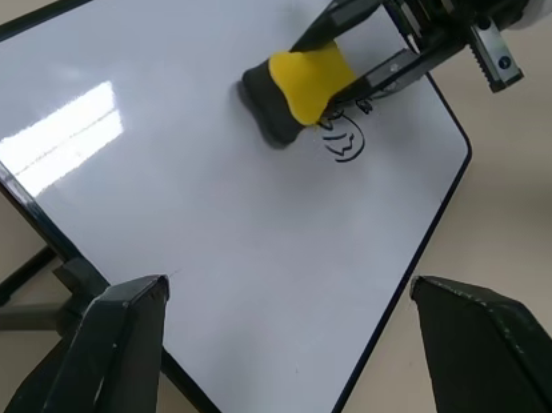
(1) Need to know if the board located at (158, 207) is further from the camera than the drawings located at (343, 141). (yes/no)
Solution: No
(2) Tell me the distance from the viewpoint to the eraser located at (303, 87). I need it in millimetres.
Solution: 233 millimetres or so.
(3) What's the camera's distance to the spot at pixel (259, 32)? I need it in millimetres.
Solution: The spot at pixel (259, 32) sits about 258 millimetres away.
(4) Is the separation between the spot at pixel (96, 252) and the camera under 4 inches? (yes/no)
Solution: No
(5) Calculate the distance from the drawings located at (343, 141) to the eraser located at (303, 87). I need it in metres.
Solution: Somewhere around 0.05 metres.
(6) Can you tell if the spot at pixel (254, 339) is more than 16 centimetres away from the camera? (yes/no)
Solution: Yes
